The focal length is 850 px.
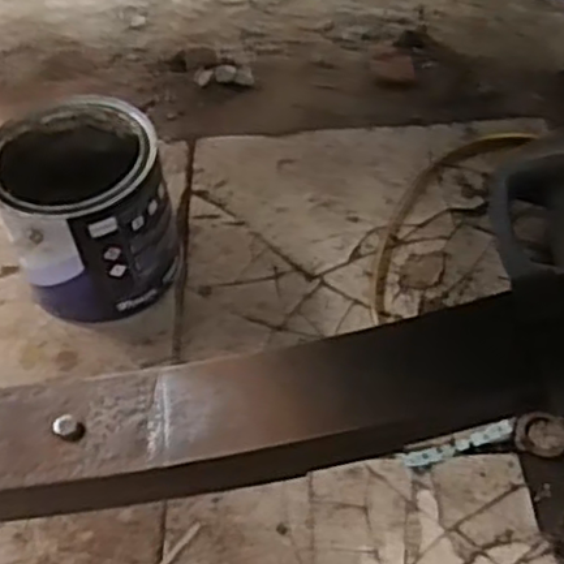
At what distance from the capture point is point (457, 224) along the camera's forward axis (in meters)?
0.838

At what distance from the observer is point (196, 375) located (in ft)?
1.573

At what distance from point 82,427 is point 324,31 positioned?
682mm

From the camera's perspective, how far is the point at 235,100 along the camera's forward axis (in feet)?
3.203

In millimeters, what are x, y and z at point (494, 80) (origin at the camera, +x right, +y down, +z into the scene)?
(241, -229, 939)

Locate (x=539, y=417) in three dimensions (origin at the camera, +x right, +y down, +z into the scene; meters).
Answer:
(0.222, 0.116, 0.718)

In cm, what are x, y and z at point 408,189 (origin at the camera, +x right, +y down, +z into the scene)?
(13.0, -9.5, 86.3)

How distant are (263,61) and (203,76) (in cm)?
7.2

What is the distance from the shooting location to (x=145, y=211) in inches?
28.82

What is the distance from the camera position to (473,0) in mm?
1024

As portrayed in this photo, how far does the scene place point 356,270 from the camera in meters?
0.817

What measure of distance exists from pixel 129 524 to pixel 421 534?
23.1 centimetres

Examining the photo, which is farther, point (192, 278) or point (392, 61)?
point (392, 61)

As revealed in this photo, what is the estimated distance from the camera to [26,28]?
103.6 cm

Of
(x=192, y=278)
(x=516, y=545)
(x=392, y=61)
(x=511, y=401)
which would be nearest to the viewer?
(x=511, y=401)

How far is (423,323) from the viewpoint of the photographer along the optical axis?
474 mm

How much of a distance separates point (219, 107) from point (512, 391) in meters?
0.618

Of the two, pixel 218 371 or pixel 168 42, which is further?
pixel 168 42

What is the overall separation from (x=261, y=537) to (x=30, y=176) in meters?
0.384

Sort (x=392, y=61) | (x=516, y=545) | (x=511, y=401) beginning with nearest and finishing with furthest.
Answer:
(x=511, y=401) < (x=516, y=545) < (x=392, y=61)

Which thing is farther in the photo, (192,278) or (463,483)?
(192,278)

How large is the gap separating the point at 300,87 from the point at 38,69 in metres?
0.309

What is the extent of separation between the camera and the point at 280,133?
935 mm
